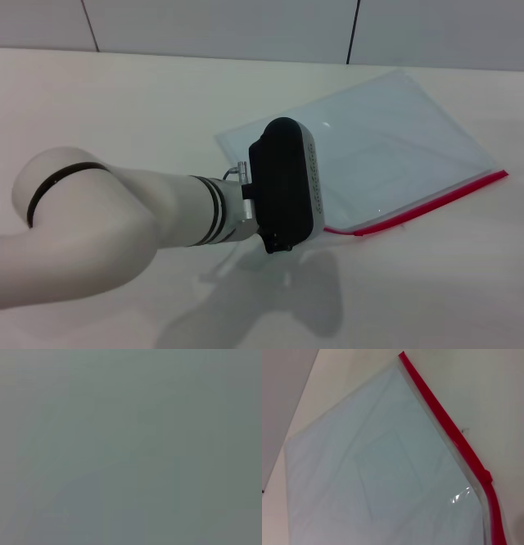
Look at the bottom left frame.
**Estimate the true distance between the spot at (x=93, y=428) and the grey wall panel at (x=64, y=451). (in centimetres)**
It comes to 3.0 centimetres.

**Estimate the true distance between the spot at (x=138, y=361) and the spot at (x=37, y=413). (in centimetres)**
It comes to 9.7 centimetres.

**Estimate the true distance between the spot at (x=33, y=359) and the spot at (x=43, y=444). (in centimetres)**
It comes to 7.2 centimetres.

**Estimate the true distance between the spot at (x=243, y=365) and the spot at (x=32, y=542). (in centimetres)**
It comes to 23.3 centimetres.

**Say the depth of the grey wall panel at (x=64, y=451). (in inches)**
About 15.4 inches from the camera.

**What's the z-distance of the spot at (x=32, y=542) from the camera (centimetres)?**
It's roughly 36.9 centimetres from the lens.

